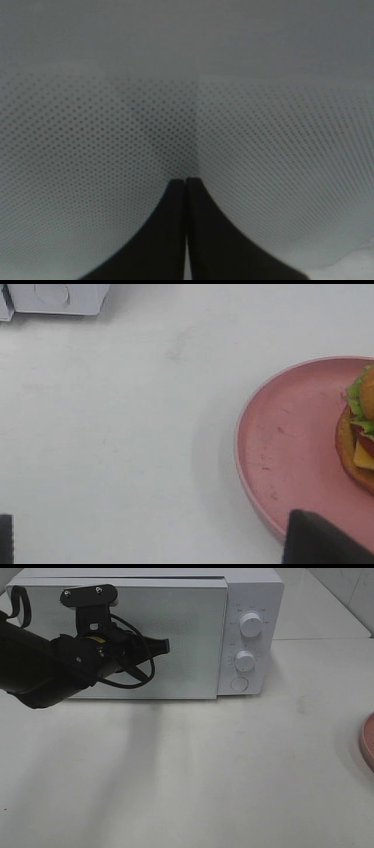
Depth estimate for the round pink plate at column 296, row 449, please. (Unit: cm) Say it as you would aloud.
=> Forty-three centimetres
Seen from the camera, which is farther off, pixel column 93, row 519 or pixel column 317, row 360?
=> Pixel column 317, row 360
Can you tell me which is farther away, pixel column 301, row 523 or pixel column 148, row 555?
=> Pixel column 148, row 555
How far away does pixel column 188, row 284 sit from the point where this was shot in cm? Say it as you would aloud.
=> Fifty-six centimetres
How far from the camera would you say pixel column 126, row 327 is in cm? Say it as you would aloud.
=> Fifty-two centimetres
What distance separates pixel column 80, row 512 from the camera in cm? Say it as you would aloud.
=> Thirty-nine centimetres
